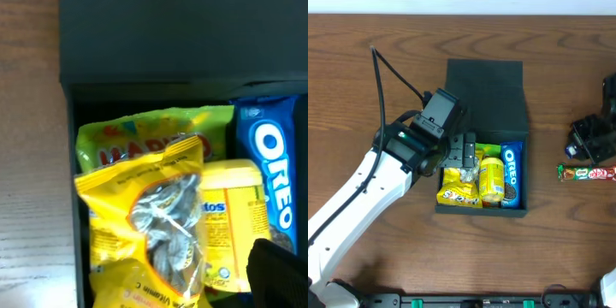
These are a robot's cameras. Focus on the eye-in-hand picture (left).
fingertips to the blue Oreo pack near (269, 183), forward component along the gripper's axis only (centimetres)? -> 10.6 centimetres.
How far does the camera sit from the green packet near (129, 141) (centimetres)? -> 18.9 centimetres.
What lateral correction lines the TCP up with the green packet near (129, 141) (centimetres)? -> Right by 0.8 centimetres.
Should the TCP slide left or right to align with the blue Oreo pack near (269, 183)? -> Right.
